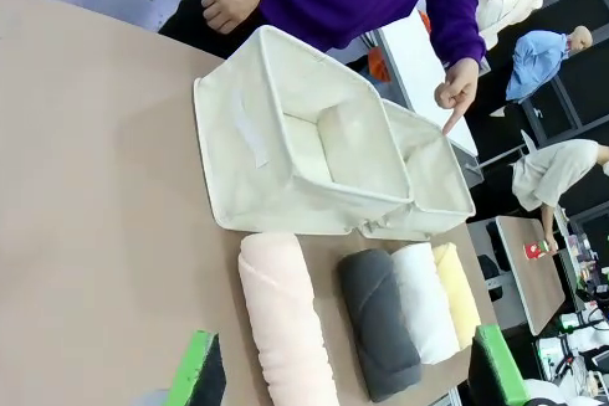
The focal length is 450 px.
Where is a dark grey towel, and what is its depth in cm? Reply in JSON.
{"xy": [387, 351], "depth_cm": 60.5}
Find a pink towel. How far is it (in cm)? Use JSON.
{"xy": [274, 273], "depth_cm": 48.9}
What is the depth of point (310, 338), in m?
0.48
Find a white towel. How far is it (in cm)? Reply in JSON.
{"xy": [423, 296], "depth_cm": 74.3}
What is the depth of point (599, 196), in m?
4.05
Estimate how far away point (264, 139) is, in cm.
49.4
